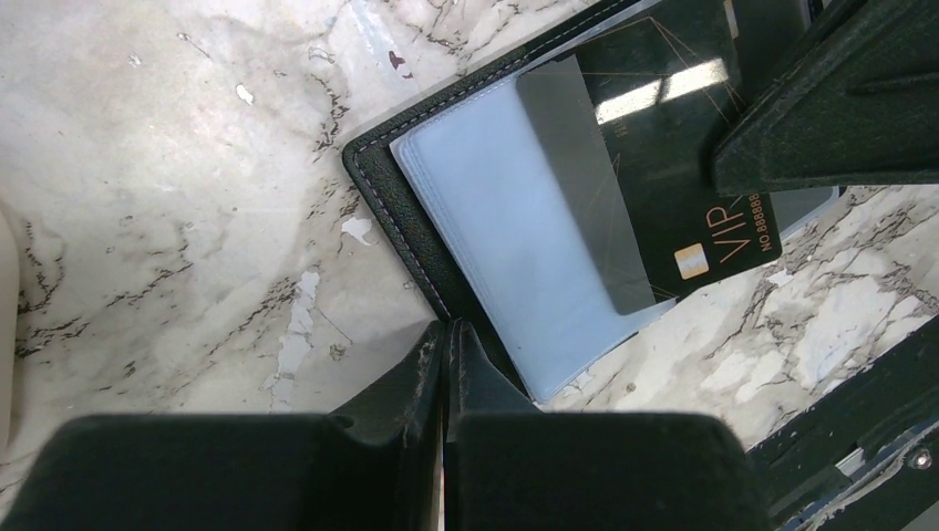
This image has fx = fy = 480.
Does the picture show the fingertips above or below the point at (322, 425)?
The fingertips appear above the point at (322, 425) in the picture.
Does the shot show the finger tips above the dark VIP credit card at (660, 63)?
No.
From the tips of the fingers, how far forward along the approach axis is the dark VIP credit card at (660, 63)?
Something like 4.6 centimetres.
